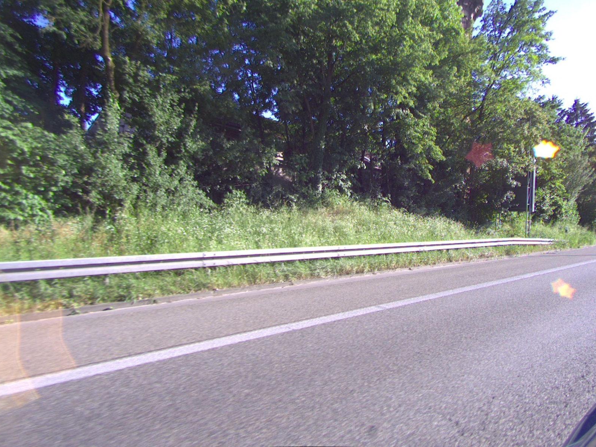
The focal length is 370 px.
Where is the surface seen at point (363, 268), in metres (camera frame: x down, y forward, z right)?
(1.27, 10.76, 1.92)

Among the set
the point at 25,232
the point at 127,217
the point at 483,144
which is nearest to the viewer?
the point at 25,232

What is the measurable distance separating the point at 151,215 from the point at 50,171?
314 cm

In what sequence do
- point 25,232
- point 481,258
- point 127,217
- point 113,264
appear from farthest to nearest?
point 481,258, point 127,217, point 25,232, point 113,264

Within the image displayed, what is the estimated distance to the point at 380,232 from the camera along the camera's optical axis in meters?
15.2

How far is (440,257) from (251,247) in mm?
7744

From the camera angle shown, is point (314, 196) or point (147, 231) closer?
point (147, 231)

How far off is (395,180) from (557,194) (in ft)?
70.4

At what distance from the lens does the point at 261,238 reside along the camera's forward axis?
34.4 ft

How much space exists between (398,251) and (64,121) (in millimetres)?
15943

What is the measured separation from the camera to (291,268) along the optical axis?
9.37 meters

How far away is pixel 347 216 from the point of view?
15.3 metres

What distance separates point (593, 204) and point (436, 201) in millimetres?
33699

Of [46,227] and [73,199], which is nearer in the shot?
[46,227]

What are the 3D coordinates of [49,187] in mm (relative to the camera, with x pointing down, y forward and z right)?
(-873, 9620, -6281)

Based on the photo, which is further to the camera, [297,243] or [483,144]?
[483,144]

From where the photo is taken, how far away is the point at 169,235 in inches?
395

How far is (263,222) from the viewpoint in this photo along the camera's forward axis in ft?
40.3

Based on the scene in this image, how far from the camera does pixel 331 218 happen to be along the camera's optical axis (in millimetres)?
14783

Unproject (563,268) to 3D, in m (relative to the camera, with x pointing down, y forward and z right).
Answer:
(1.47, 12.10, 8.91)

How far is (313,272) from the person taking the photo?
9.71 m

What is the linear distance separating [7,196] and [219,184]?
271 inches

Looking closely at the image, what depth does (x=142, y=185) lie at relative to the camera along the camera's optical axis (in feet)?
38.1
